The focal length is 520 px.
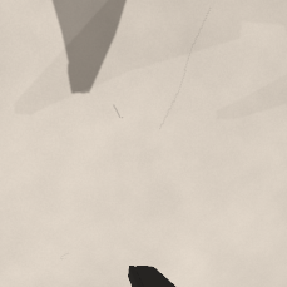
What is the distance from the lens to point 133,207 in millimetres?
242

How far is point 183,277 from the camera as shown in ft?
0.861

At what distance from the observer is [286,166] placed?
9.93 inches

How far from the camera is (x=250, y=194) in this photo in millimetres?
253
